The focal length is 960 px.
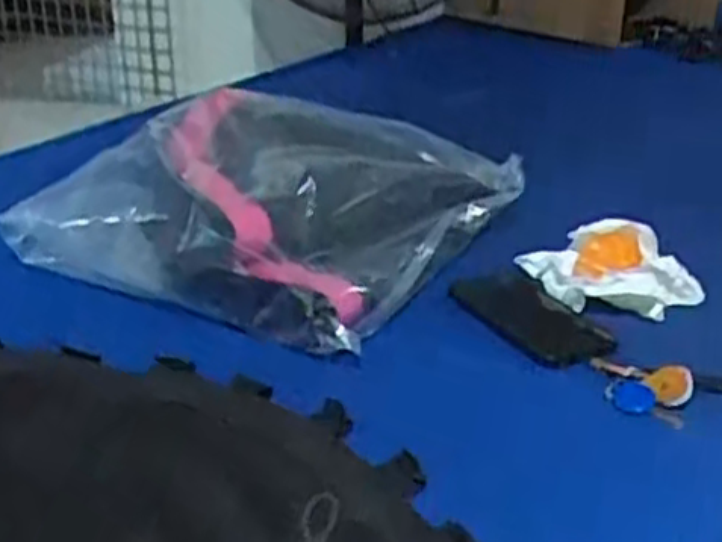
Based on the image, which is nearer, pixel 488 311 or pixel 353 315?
pixel 353 315

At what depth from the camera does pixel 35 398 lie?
0.742 meters

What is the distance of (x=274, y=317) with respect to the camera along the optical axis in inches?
31.60

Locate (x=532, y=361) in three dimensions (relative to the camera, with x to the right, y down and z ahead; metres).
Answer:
(0.137, 0.072, 0.766)

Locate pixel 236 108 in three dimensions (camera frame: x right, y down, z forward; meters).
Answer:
(-0.131, -0.172, 1.025)

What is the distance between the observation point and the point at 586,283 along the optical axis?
85.4 cm

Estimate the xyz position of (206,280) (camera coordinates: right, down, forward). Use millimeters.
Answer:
(-133, 9, 839)

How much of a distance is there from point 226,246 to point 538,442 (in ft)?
0.976

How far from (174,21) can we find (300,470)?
5.780ft

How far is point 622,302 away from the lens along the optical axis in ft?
2.774

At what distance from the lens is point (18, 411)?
2.408 ft

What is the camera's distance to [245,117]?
40.49 inches

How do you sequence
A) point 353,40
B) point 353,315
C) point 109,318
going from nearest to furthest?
point 353,315 → point 109,318 → point 353,40

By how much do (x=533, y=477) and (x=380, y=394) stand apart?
0.447 ft

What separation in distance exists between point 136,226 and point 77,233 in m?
0.075

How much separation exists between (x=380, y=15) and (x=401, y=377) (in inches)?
66.49

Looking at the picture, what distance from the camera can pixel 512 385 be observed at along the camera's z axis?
743mm

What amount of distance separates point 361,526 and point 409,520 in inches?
1.23

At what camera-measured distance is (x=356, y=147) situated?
1.033m

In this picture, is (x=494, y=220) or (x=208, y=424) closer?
(x=208, y=424)

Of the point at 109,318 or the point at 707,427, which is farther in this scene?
the point at 109,318

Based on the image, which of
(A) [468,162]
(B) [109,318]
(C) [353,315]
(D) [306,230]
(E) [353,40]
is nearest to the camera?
(C) [353,315]

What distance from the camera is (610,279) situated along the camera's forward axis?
84.6 centimetres
